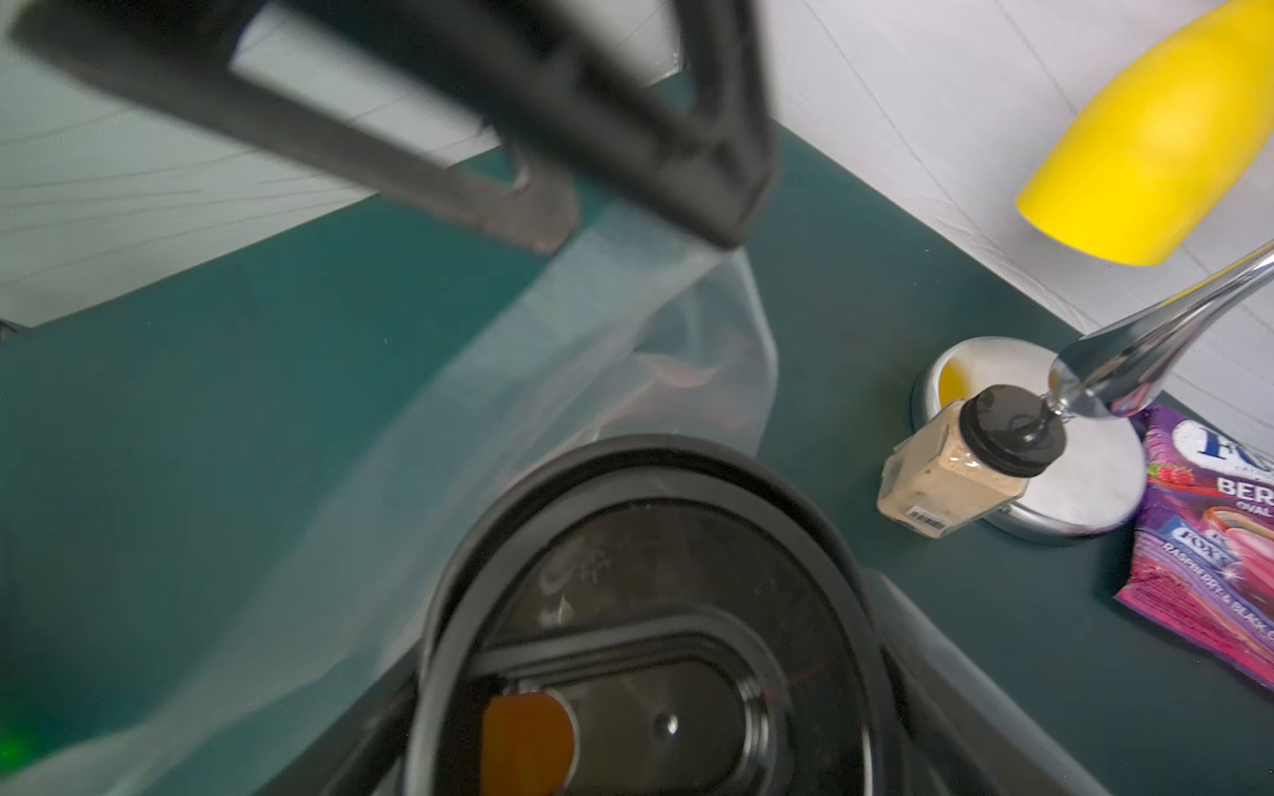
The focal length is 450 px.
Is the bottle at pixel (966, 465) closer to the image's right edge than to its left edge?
yes
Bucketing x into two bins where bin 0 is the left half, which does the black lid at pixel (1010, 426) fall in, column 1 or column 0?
column 1
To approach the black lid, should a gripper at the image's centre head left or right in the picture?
right
